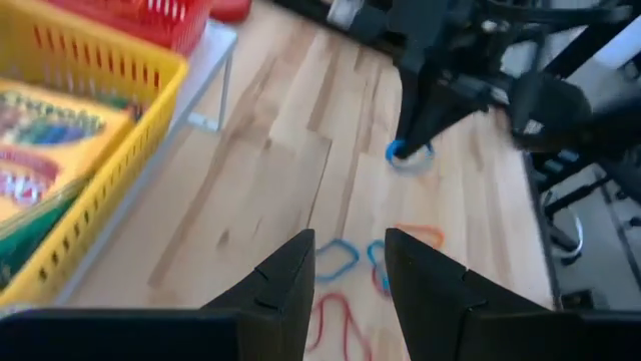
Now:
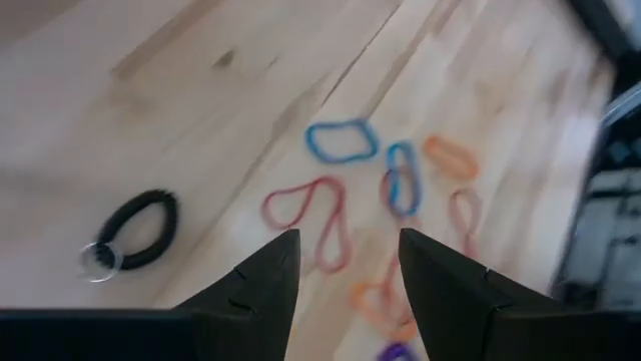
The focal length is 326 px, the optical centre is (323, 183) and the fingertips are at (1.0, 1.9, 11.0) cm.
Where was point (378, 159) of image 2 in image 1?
[362, 262]
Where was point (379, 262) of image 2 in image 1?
[397, 351]
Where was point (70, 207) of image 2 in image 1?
out of view
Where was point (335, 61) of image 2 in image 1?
[300, 201]
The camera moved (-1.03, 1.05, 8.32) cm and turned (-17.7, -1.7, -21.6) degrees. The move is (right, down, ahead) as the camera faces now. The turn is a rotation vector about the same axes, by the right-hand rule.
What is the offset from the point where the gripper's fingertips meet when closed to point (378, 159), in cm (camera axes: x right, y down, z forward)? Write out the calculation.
Same point in image 1: (362, 262)
Lens distortion: small
Corrected for the turn = (362, 262) rotated by (17.7, 1.7, 21.6) degrees = (358, 172)
Parallax in x = 358 - 378 = -20 px
Pixels from centre = 358 - 323 = 35 px
Depth = (focal length * move right - pixels from centre * move ahead) / parallax = (326 * (-1.03) - 35 * 8.32) / (-20) = (-335.78 - 291.2) / (-20) = -626.98 / (-20) = 31.3 cm
Right of the camera = (x - centre x) * depth / focal length = (378 - 323) * 31.3 / 326 = 5.3 cm
Down from the camera = (y - centre y) * depth / focal length = (159 - 183) * 31.3 / 326 = -2.3 cm
Offset = (right, down, depth) - fingertips = (5.3, -2.3, 31.3) - (1.0, 1.9, 11.0) = (4.3, -4.2, 20.3) cm
Would closing now pinch that exact spot? no
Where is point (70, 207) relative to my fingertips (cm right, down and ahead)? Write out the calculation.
Same point in image 1: out of view, so can't triangulate
Depth ~ 20.3 cm
Right of the camera ~ -16.0 cm
Down from the camera ~ 1.5 cm
Offset = (right, down, depth) - fingertips = (-16.0, 1.5, 20.3) - (1.0, 1.9, 11.0) = (-17.0, -0.4, 9.3) cm
Would closing now pinch that exact spot? no
